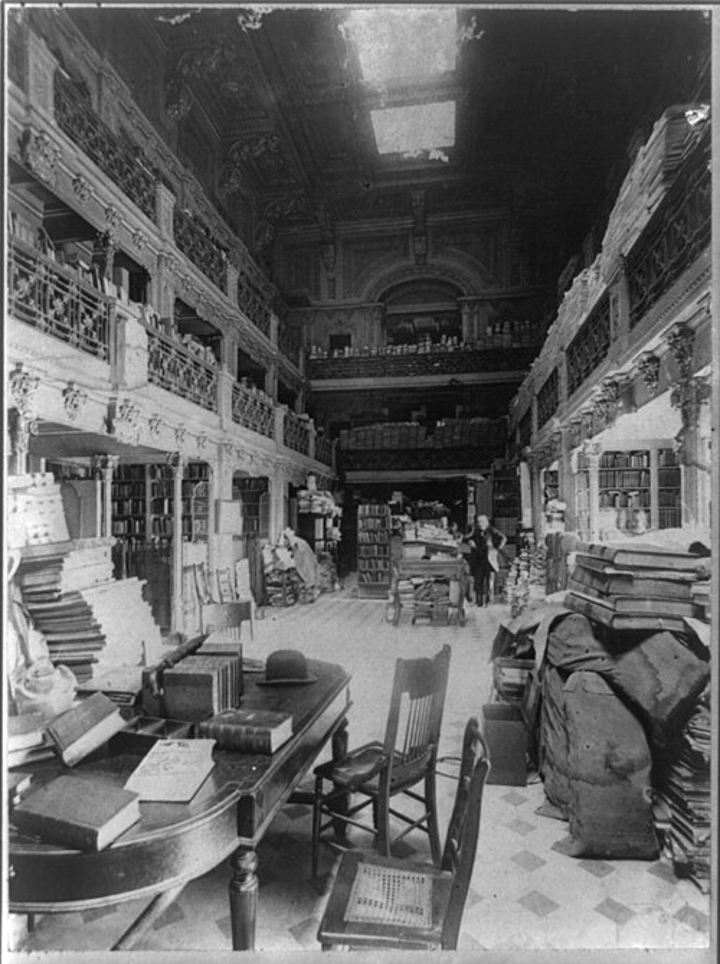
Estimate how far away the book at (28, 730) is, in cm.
182.3
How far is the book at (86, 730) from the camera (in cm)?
172.7
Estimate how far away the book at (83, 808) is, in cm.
139.7
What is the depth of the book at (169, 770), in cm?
163.0
